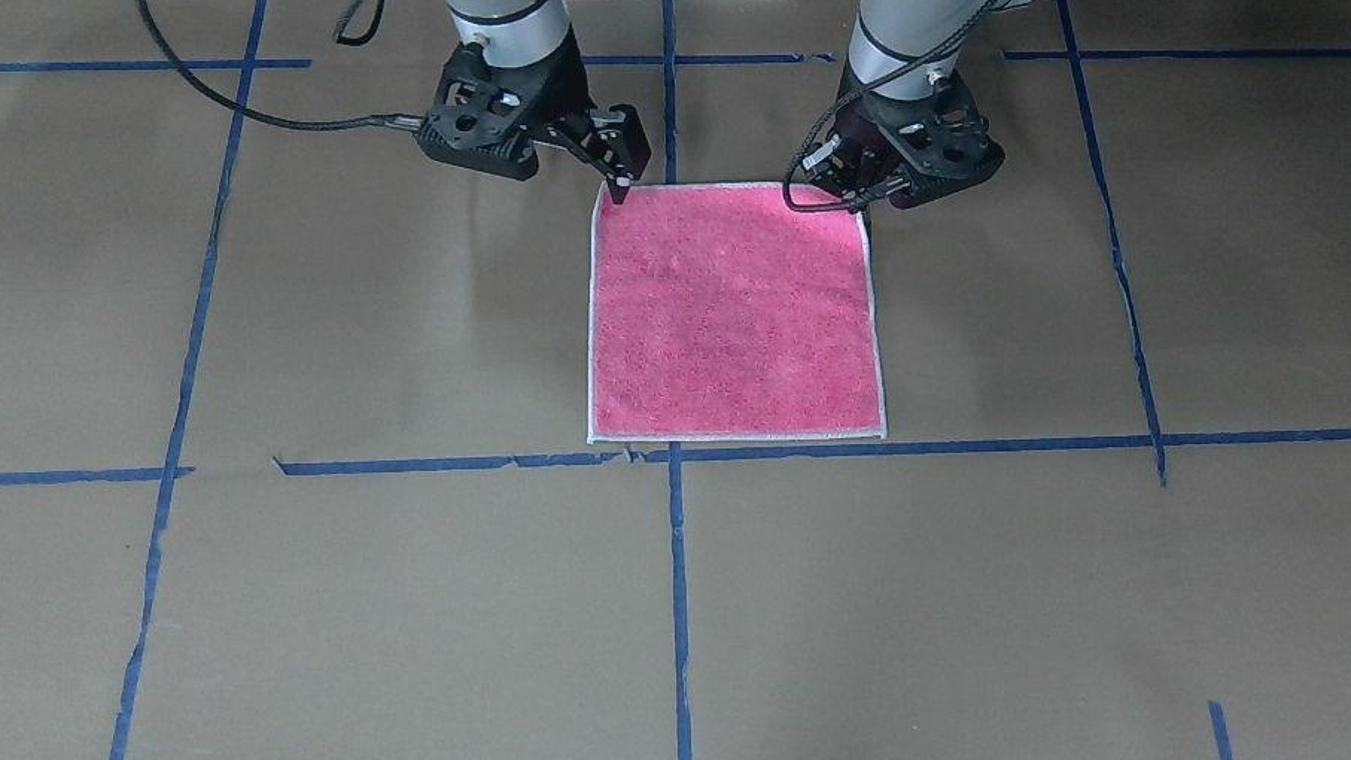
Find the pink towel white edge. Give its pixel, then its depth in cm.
(721, 312), 89.3 cm
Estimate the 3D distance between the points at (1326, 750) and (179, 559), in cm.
87.1
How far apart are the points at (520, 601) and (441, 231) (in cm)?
33.6
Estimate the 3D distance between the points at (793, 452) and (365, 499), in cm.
34.2
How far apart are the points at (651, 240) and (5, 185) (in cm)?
57.5
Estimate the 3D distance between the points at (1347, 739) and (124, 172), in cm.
111.3
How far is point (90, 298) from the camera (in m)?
0.871
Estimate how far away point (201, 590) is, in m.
0.777
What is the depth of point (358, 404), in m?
0.844
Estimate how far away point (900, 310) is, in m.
0.894
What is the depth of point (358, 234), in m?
0.908
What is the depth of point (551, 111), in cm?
74.2
